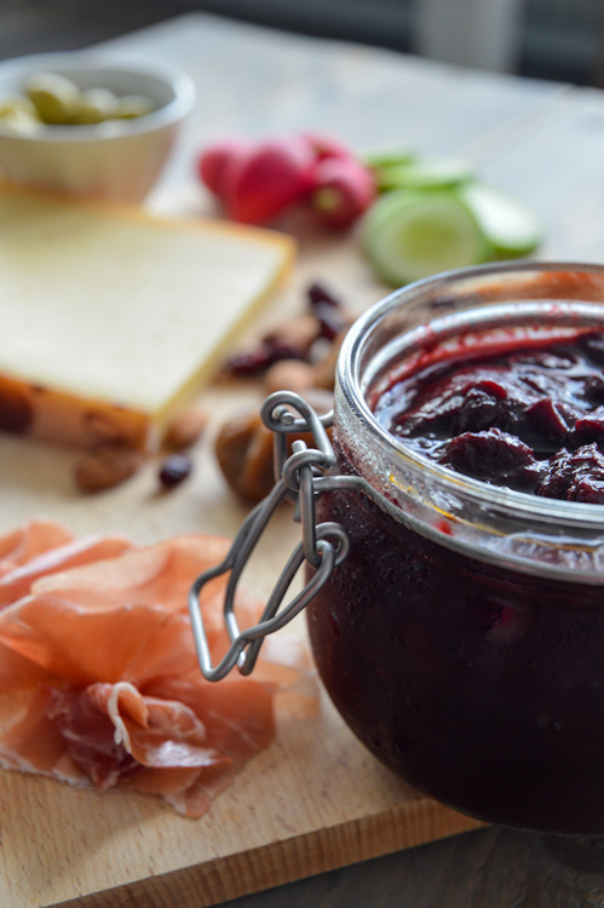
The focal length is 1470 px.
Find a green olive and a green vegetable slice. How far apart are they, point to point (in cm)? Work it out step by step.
Green olive: at (53, 98), depth ≈ 50.2 cm
Green vegetable slice: at (421, 235), depth ≈ 48.0 cm
Gap across the image ≈ 13.3 cm
Depth gap = 50.2 − 48.0 = 2.2 cm
Distance = √(gap across the image² + depth gap²) = √(13.3² + 2.2²) = 13.5 cm
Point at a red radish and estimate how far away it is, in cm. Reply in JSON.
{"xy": [268, 179], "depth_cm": 50.6}
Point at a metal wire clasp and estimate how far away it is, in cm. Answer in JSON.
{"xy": [308, 551], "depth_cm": 27.8}
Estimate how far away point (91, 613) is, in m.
0.32
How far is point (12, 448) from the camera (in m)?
0.41
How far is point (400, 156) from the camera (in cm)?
53.4
